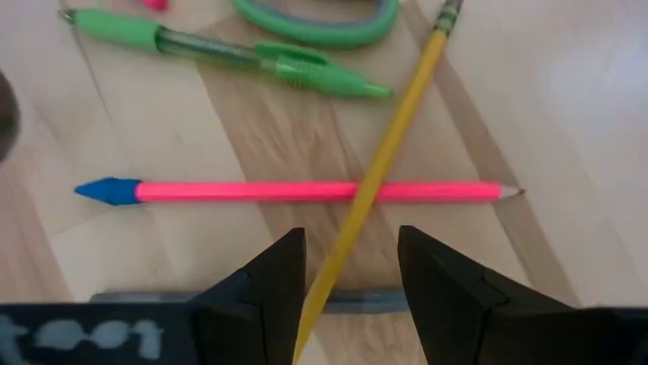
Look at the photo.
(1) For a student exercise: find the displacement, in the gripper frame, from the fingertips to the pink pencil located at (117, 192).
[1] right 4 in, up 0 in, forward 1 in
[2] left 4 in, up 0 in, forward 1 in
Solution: [2] left 4 in, up 0 in, forward 1 in
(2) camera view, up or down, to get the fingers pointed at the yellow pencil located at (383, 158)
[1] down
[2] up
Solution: [2] up
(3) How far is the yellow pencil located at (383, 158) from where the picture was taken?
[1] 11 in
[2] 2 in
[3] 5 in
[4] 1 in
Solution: [3] 5 in
